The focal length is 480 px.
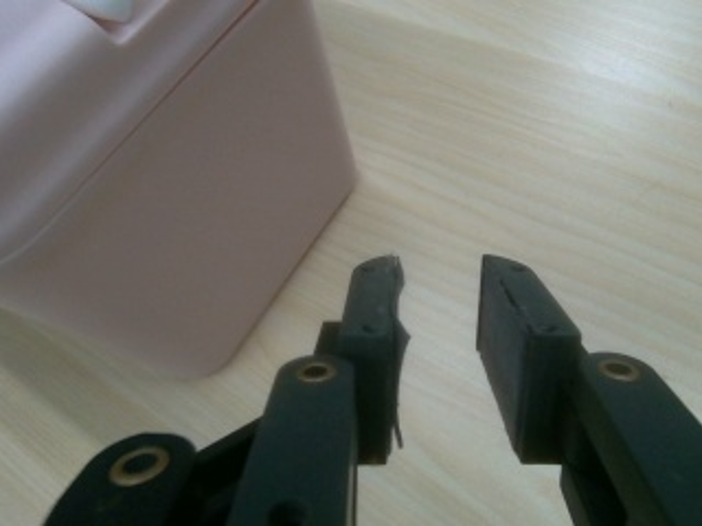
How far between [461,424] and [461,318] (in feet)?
0.16

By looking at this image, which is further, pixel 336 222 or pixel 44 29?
pixel 336 222

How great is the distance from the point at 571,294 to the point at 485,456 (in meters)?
0.09

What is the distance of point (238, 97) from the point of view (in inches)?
6.34

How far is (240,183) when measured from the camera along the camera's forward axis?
0.18 m

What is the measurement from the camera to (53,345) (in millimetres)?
259

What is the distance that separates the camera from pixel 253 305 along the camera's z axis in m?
0.23

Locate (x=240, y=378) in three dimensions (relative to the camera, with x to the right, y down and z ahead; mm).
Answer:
(-52, 54, 231)

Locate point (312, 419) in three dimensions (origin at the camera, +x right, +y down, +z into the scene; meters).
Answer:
(-0.005, 0.020, 0.061)

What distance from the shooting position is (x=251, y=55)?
0.16 m

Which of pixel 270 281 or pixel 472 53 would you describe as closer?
pixel 270 281

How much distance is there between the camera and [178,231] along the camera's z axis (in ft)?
0.55

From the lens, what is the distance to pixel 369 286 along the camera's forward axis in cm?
9.3

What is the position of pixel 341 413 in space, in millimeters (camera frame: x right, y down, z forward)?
(-1, 19, 62)

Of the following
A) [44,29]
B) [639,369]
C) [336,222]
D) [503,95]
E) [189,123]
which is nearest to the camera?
[639,369]

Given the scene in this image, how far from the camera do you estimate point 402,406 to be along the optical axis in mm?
210

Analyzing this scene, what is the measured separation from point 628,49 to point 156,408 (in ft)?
1.10

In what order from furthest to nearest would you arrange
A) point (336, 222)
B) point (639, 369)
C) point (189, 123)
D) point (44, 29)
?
point (336, 222) > point (189, 123) > point (44, 29) > point (639, 369)

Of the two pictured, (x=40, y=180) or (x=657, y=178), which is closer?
(x=40, y=180)

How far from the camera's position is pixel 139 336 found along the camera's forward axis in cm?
18.3

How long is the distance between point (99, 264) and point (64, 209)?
0.02 metres

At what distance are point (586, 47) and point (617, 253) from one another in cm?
14.9

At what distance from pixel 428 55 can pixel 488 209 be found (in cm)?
12.4
